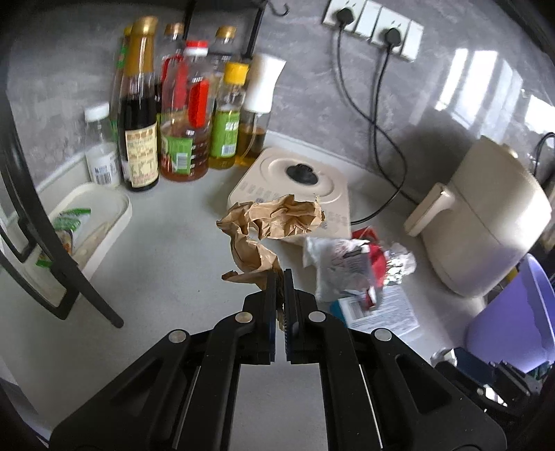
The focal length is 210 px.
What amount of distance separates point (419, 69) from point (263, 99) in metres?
0.304

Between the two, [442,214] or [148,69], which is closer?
[148,69]

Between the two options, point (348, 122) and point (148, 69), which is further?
point (348, 122)

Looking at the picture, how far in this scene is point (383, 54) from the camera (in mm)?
258

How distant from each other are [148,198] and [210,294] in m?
0.175

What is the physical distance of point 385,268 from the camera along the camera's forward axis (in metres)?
0.193

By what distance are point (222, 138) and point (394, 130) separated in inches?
12.87

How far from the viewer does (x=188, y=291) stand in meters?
0.195

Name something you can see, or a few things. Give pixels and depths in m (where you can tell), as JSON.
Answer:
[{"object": "black rack leg", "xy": [51, 243]}, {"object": "white tray", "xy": [93, 228], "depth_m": 0.183}, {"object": "beige induction cooker", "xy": [294, 184], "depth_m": 0.333}, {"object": "beige air fryer", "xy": [486, 222]}]

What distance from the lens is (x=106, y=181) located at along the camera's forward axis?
238mm

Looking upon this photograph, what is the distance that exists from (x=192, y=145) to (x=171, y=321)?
23.2 centimetres

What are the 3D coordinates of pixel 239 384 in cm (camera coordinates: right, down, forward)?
(-3.2, 13.9, 14.3)

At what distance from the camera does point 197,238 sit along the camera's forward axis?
245 millimetres

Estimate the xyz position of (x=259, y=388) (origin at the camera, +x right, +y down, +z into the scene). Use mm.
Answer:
(-15, 143, 144)

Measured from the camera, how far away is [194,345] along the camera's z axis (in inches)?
2.62

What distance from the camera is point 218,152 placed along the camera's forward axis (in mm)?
336

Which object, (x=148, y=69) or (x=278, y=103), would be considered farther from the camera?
(x=278, y=103)

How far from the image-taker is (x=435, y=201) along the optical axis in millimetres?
273
